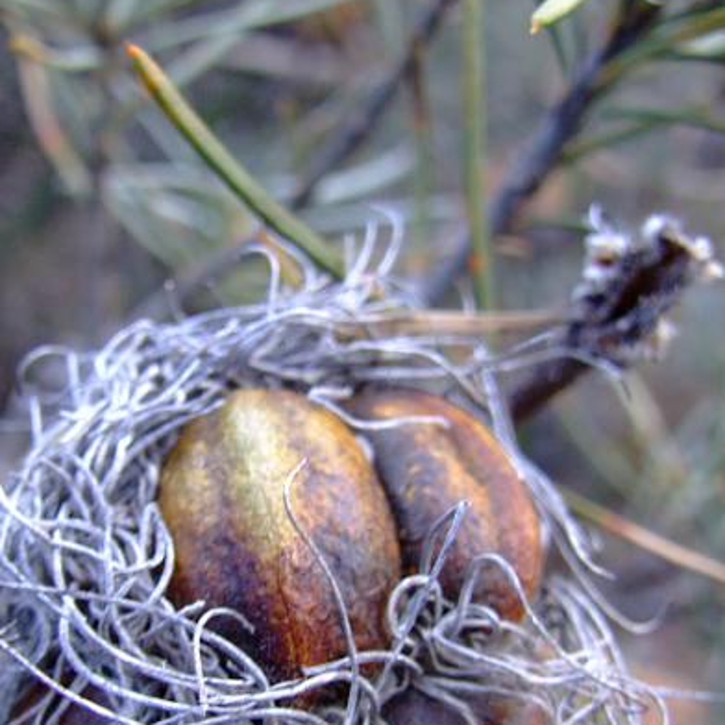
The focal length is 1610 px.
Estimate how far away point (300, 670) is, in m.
0.126
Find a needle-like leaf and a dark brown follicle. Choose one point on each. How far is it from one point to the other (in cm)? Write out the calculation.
Needle-like leaf: at (232, 165), depth ≈ 14.0 cm
Dark brown follicle: at (263, 535), depth ≈ 12.5 cm
Gap across the image ≈ 3.2 cm
Depth gap = 14.0 - 12.5 = 1.5 cm
Distance = √(gap across the image² + depth gap²) = √(3.2² + 1.5²) = 3.5 cm
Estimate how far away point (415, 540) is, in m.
0.131
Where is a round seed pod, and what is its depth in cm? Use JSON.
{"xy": [306, 611], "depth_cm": 12.5}
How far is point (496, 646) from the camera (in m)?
0.135
